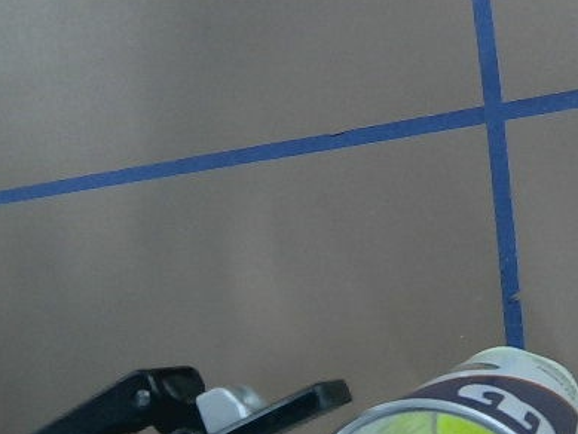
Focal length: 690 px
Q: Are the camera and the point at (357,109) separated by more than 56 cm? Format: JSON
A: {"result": false}
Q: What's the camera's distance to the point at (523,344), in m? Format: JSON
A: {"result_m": 0.366}
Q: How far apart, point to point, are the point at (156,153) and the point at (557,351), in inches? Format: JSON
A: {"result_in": 11.2}
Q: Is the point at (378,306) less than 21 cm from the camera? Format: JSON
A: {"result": false}
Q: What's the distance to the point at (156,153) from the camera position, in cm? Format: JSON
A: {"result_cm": 47.4}
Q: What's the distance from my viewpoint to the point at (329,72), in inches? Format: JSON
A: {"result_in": 16.8}
